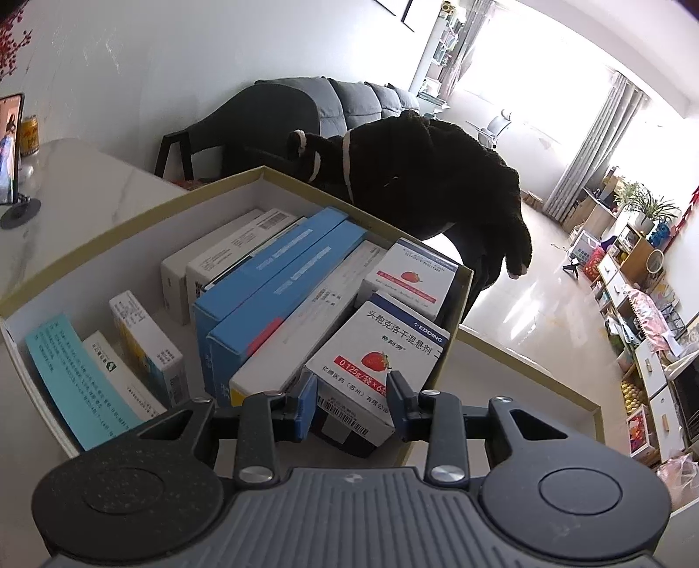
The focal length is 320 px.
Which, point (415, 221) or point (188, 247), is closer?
point (188, 247)

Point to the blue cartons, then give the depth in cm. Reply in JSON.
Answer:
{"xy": [279, 279], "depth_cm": 21.2}

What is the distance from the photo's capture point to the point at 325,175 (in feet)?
2.690

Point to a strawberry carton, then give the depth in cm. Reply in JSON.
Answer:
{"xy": [375, 358], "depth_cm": 18.6}

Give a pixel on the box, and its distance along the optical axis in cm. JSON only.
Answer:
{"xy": [131, 227], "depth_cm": 20.3}

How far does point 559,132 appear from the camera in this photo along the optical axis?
336.9cm

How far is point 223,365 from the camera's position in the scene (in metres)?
0.179

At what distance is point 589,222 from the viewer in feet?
10.533

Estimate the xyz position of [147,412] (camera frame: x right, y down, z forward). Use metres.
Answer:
(-0.131, 0.070, 0.171)

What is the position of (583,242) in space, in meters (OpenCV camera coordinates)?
(2.519, -0.661, 2.900)

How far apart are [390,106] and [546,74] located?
2848 mm

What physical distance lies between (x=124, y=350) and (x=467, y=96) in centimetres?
485.4

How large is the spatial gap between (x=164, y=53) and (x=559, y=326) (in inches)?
102.97

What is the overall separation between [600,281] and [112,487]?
3593 mm

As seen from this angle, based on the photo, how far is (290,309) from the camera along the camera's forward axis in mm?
202

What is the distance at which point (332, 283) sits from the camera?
23.8 cm

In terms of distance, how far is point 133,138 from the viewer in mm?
737

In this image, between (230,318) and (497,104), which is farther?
(497,104)

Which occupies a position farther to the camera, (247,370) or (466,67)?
(466,67)

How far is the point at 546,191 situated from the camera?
3891 mm
